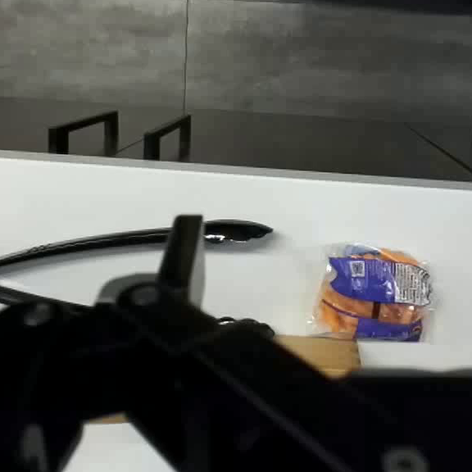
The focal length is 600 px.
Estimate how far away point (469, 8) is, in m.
1.76
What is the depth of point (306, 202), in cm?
54.3
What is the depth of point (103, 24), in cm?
187.6
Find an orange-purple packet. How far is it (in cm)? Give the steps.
Location: (375, 294)
Endpoints: (323, 282), (429, 306)
Apparent span = sqrt((429 - 323)^2 + (306 - 282)^2) = 109 px
True span: about 9.7 cm
Distance = focal length * true span / apparent span = 600 * 9.7 / 109 = 53.4 cm
